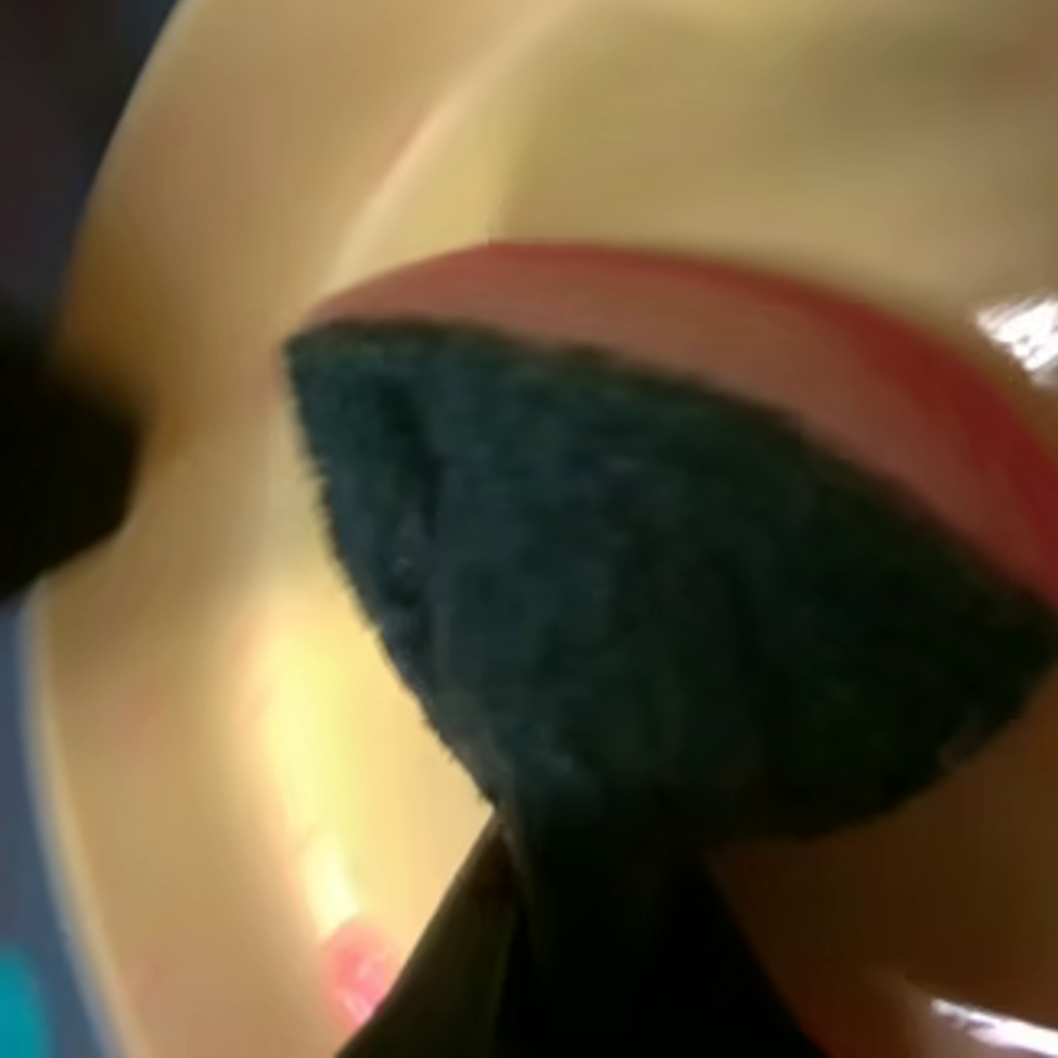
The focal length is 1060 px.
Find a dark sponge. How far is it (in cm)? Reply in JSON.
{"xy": [711, 649], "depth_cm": 7.5}
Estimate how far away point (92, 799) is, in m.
0.112
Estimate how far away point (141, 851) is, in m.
0.114
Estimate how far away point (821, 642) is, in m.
0.076
